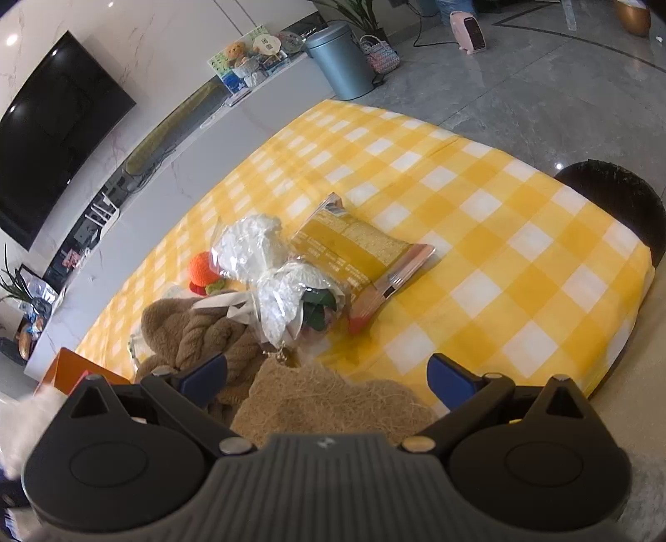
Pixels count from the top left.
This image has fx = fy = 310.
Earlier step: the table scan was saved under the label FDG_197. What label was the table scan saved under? The table scan was saved under the label FDG_197.
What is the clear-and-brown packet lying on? It is lying on the checked tablecloth.
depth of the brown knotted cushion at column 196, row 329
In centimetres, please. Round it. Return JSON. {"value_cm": 22}
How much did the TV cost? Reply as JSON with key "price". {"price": "can't tell from the photo"}
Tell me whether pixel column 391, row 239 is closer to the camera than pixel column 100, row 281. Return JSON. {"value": true}
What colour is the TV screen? Black
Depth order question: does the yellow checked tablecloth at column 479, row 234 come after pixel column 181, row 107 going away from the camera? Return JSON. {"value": false}
